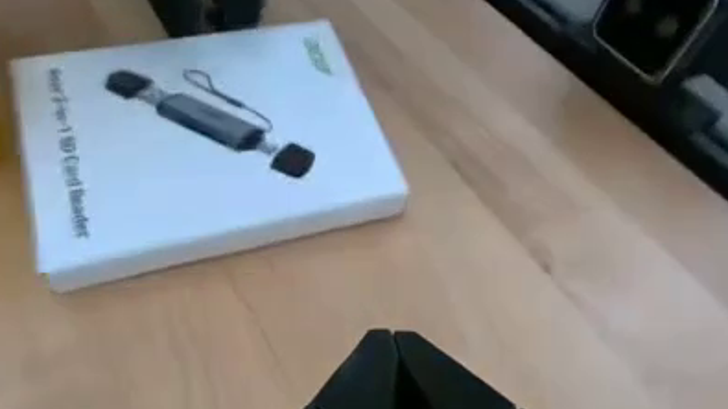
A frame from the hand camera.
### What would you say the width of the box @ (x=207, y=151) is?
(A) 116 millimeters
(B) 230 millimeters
(A) 116 millimeters

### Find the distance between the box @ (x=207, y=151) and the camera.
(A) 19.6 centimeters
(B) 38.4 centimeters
(A) 19.6 centimeters

